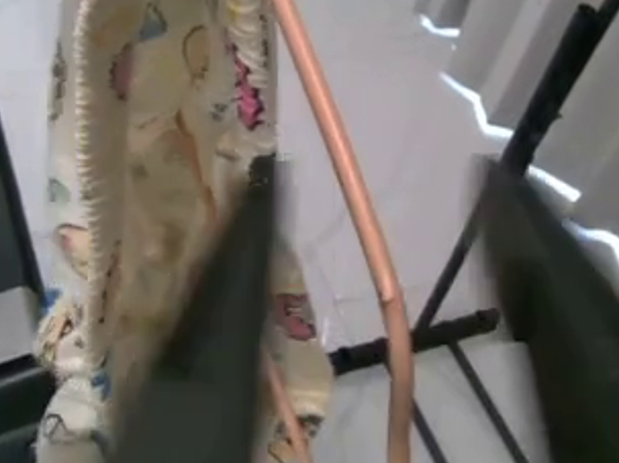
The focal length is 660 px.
How far back from the lens is the surface at (579, 158)?
1.60 m.
Camera distance of the surface at (370, 376)?
1.22 m.
Depth of the surface at (585, 129) from the viewer?
1.56 m.
In terms of distance to the camera, which is greater: the surface at (456, 455) or the surface at (19, 266)?
The surface at (456, 455).
distance camera the surface at (387, 145)
1.65 m.
